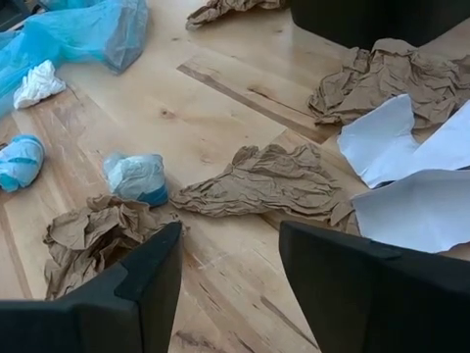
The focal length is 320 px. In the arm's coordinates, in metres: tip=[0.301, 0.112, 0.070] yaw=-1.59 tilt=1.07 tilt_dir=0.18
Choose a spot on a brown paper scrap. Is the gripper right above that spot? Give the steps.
Brown paper scrap: pixel (392, 72)
Going straight down, the gripper lands at: (274, 304)
Error right in the picture: about 0.105 m
Error up in the picture: about 0.141 m
Picture right, in the arm's axes = (cos(yaw), sin(yaw)) = (cos(-1.59), sin(-1.59)) = (-0.019, -1.000)
Picture up, in the arm's axes = (-sin(yaw), cos(yaw)) = (1.000, -0.019)
Move = error right * picture right + error up * picture up = 0.105 * (-0.019, -1.000) + 0.141 * (1.000, -0.019) = (0.139, -0.108) m
Target = tip + move = (0.301, 0.112) + (0.139, -0.108) = (0.440, 0.004) m
Distance to move = sqrt(0.139^2 + (-0.108)^2) = 0.176 m
Lined up (within 0.02 m)? 0.176 >= 0.02, so no
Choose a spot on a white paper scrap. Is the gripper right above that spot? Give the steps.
White paper scrap: pixel (383, 152)
Going straight down, the gripper lands at: (274, 304)
Error right in the picture: about 0.081 m
Error up in the picture: about 0.085 m
Picture right, in the arm's axes = (cos(yaw), sin(yaw)) = (cos(-1.59), sin(-1.59)) = (-0.019, -1.000)
Picture up, in the arm's axes = (-sin(yaw), cos(yaw)) = (1.000, -0.019)
Move = error right * picture right + error up * picture up = 0.081 * (-0.019, -1.000) + 0.085 * (1.000, -0.019) = (0.083, -0.083) m
Target = tip + move = (0.301, 0.112) + (0.083, -0.083) = (0.384, 0.029) m
Distance to move = sqrt(0.083^2 + (-0.083)^2) = 0.117 m
Lined up (within 0.02 m)? 0.117 >= 0.02, so no
